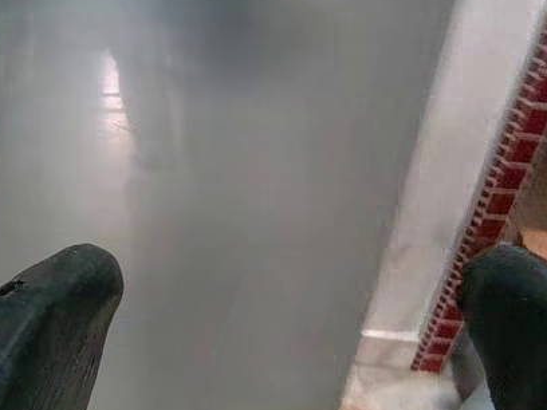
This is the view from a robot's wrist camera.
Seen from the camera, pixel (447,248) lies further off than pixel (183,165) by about 23.5 in.
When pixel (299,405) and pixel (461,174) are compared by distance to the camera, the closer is pixel (299,405).
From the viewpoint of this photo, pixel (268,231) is 18.7 in away.
